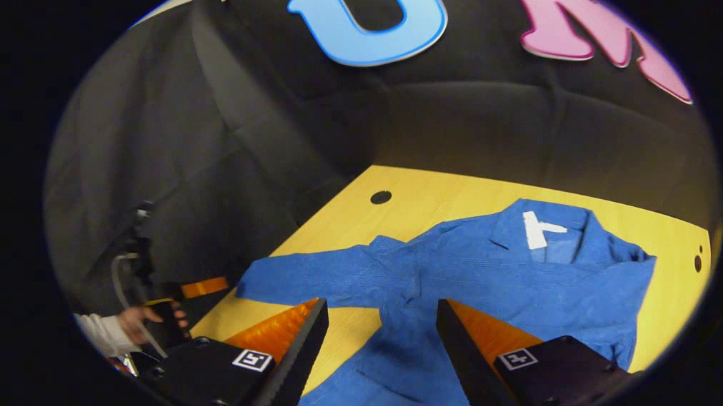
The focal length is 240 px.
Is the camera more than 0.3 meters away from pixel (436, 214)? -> yes
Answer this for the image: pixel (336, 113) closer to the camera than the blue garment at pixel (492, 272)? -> no
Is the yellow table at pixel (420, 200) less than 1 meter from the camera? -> yes
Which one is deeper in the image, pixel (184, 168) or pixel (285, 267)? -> pixel (184, 168)
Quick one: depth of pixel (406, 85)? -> 0.401 meters
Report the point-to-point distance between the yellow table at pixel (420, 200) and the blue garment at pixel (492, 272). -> 0.257 meters
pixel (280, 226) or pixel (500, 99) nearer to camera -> pixel (500, 99)
